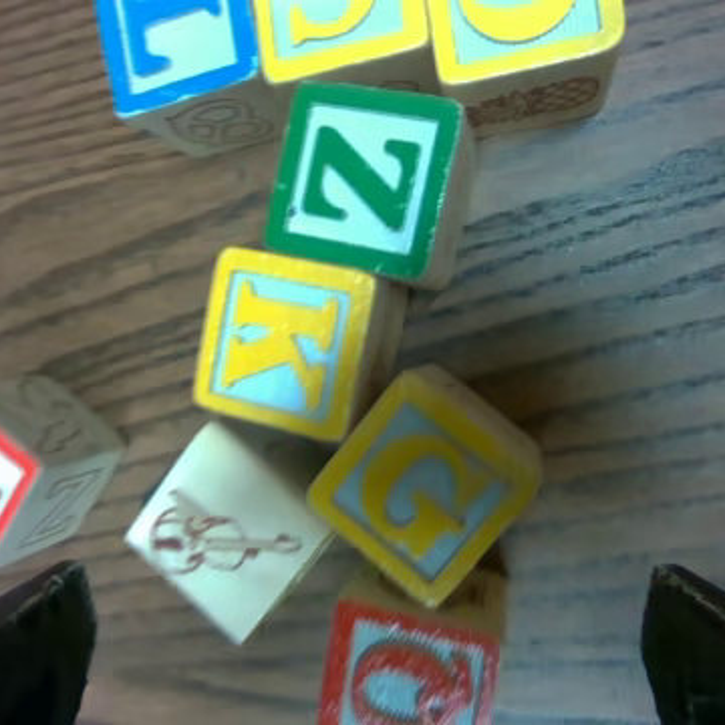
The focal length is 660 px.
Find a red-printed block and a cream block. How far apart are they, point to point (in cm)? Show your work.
Red-printed block: pixel (411, 675), depth ≈ 11.2 cm
Cream block: pixel (220, 534), depth ≈ 12.1 cm
Gap in the image plane ≈ 4.1 cm
Depth gap = 12.1 - 11.2 = 0.9 cm
Distance = √(gap in the image plane² + depth gap²) = √(4.1² + 0.9²) = 4.2 cm
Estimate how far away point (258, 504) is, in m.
0.119
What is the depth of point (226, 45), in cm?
11.8
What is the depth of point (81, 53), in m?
0.160
